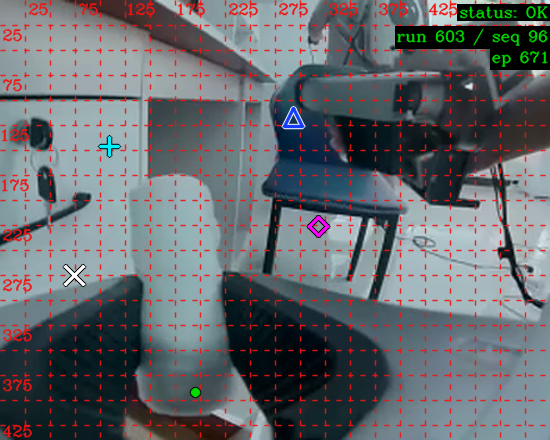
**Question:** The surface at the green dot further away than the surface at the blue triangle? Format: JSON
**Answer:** {"estimate": false}

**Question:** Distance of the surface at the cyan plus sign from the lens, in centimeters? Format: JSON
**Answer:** {"estimate_cm": 21.3}

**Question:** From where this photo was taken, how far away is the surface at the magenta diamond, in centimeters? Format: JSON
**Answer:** {"estimate_cm": 161.4}

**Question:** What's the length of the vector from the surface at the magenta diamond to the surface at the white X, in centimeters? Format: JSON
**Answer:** {"estimate_cm": 146.7}

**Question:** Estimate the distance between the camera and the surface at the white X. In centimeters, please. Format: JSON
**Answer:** {"estimate_cm": 20.5}

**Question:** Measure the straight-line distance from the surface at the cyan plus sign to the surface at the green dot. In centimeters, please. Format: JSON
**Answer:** {"estimate_cm": 21.0}

